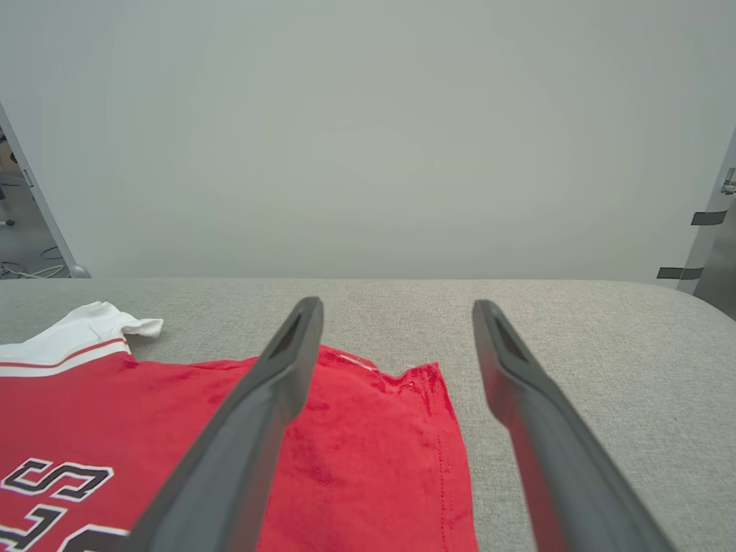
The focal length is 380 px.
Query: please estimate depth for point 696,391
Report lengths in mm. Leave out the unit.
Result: 269
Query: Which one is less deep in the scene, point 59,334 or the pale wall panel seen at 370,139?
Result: point 59,334
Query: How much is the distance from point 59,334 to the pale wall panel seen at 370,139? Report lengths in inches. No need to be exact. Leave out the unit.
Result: 17
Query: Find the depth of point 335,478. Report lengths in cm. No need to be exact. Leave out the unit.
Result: 21
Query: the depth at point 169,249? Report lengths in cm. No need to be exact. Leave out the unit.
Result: 76
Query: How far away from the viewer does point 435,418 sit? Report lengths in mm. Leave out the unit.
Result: 251
